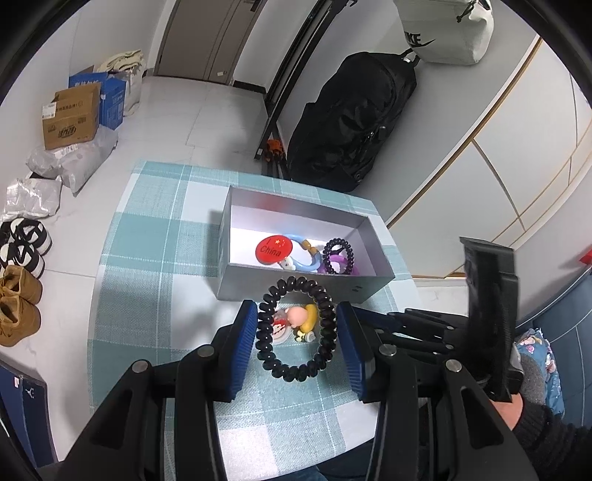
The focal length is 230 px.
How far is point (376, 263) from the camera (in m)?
0.268
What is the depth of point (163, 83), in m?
1.365
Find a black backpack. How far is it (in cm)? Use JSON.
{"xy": [340, 134], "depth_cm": 47.4}
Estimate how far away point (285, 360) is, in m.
0.198
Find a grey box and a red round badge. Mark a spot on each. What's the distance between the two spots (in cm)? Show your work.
Grey box: pixel (254, 216), depth ≈ 25.8 cm
Red round badge: pixel (272, 249), depth ≈ 25.4 cm
Gap across the image ≈ 4.4 cm
Depth gap = 25.8 − 25.4 = 0.4 cm
Distance = √(gap across the image² + depth gap²) = √(4.4² + 0.4²) = 4.4 cm
